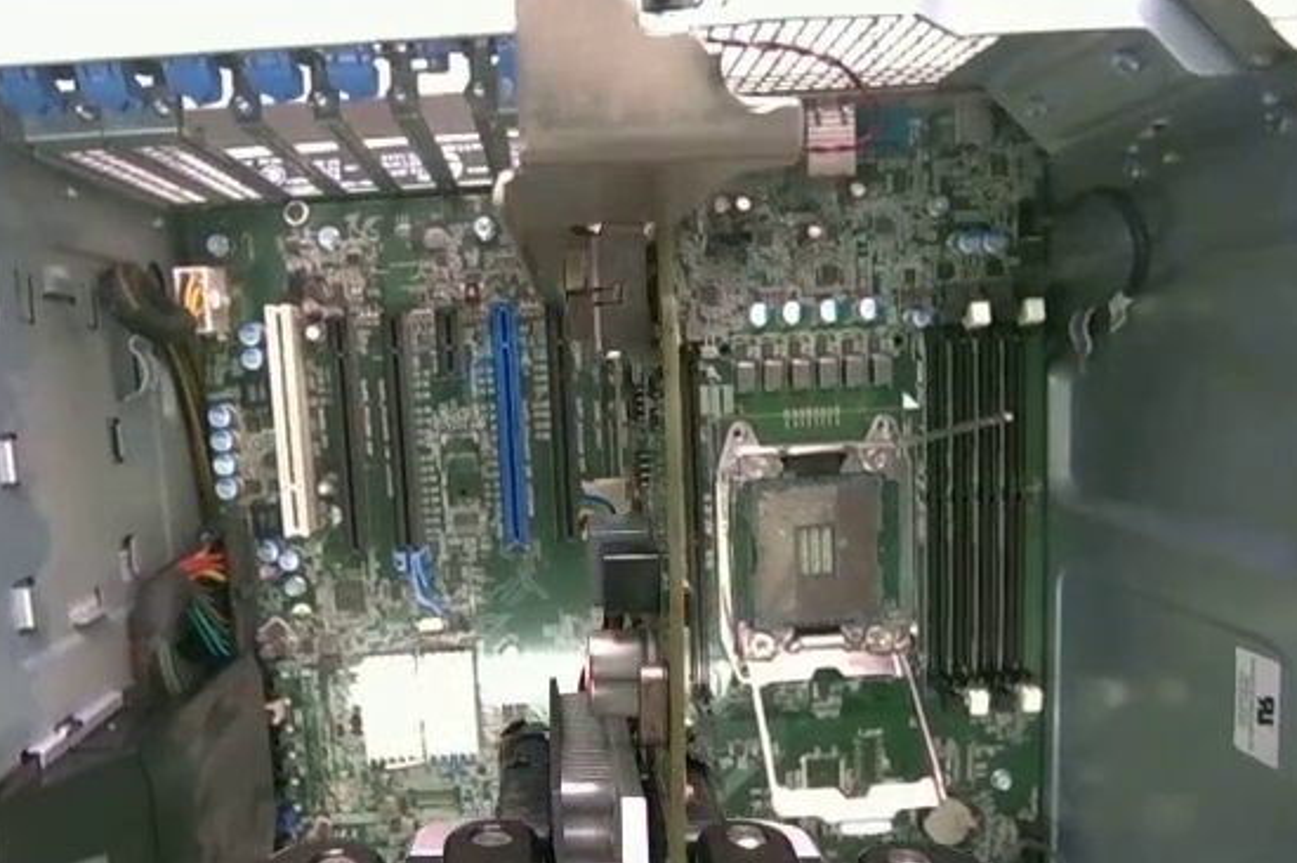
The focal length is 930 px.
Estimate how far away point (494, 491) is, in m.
0.36
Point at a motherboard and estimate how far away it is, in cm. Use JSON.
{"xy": [428, 453], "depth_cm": 35.6}
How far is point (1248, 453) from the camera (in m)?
0.25
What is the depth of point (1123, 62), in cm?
23.3
